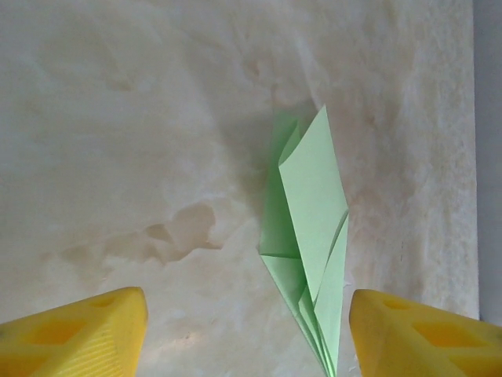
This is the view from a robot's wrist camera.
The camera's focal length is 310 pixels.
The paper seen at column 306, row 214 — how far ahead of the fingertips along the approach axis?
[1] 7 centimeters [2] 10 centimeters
2
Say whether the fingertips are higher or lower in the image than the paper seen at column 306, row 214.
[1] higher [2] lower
2
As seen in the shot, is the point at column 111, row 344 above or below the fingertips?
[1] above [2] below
2
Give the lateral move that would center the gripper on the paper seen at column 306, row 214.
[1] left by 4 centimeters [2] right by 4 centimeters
2
